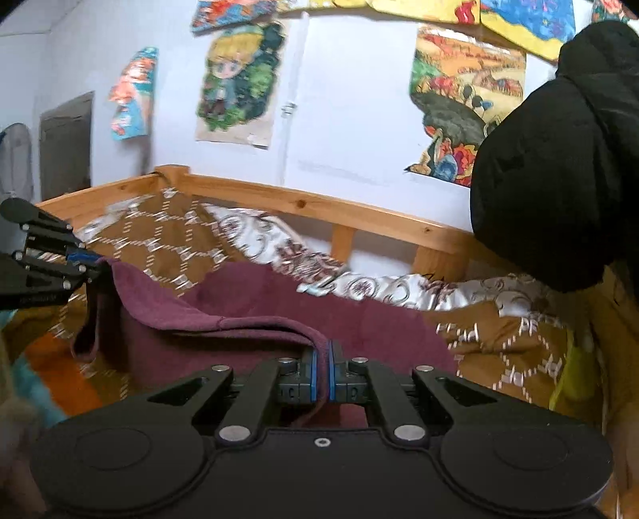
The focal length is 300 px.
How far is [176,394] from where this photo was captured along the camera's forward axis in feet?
0.241

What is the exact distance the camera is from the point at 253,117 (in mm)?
688

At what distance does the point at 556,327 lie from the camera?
0.345 m

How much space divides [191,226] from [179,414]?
59.1 cm

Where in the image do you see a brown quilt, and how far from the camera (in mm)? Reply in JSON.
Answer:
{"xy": [160, 236], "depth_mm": 539}

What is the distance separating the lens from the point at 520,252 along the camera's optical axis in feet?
1.088

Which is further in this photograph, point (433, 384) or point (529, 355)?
point (529, 355)

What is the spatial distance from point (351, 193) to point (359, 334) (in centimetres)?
38.2

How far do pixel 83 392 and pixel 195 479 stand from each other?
0.423m

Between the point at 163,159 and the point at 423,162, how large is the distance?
793 mm

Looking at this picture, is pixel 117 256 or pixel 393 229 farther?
pixel 393 229

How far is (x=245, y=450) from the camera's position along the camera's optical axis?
0.050m

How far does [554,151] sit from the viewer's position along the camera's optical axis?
9.47 inches

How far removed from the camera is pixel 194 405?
0.210 ft

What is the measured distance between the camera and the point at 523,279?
0.447 m

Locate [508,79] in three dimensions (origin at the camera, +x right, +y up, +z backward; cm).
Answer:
(40.6, 42.8, -45.3)

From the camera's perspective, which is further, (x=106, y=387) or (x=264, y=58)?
(x=264, y=58)

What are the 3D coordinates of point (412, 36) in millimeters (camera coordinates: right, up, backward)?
(200, 538, -489)
